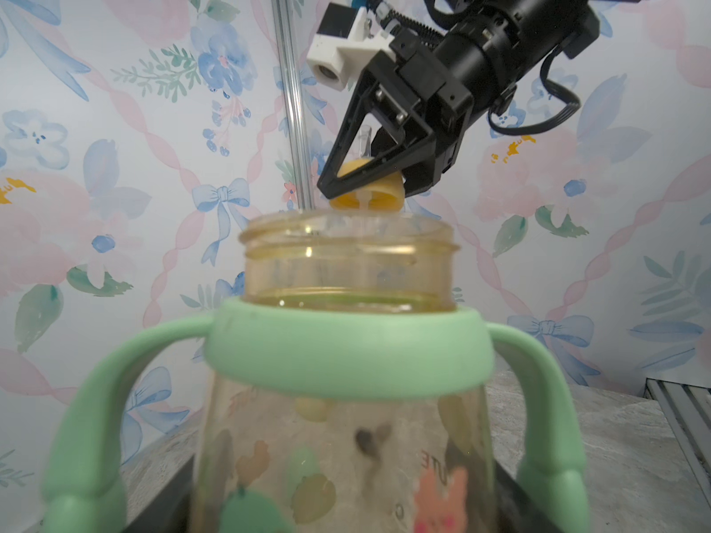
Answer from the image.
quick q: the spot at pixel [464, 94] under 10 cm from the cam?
No.
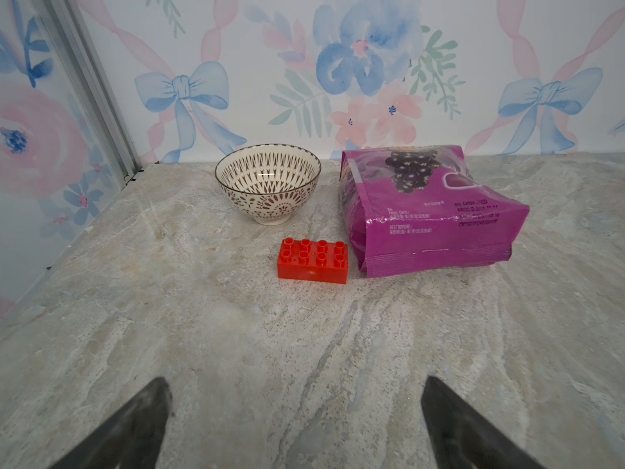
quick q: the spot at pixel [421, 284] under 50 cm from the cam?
Yes.
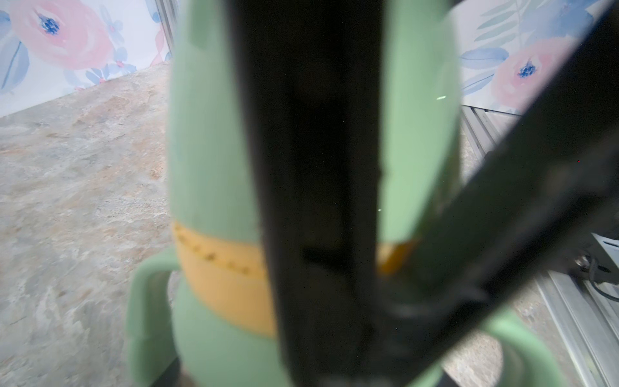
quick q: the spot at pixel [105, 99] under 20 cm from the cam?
No.
